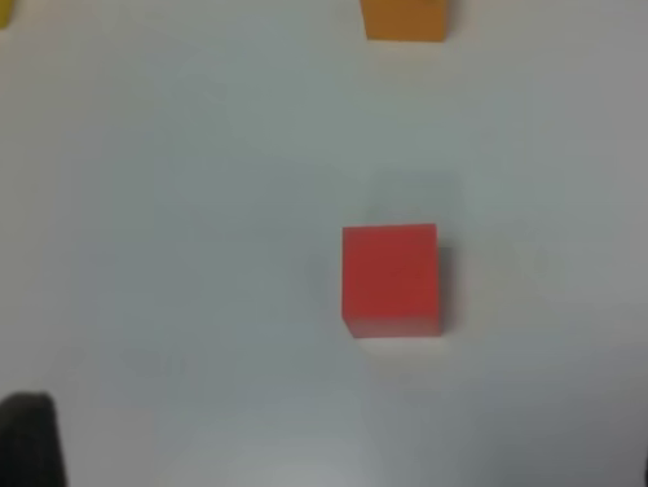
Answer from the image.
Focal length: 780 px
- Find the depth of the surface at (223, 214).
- ~39.1 cm
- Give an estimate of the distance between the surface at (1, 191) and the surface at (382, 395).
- ~23.1 cm
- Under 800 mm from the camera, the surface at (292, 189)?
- yes
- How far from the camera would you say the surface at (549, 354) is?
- ~34.0 cm
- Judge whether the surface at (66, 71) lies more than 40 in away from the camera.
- no
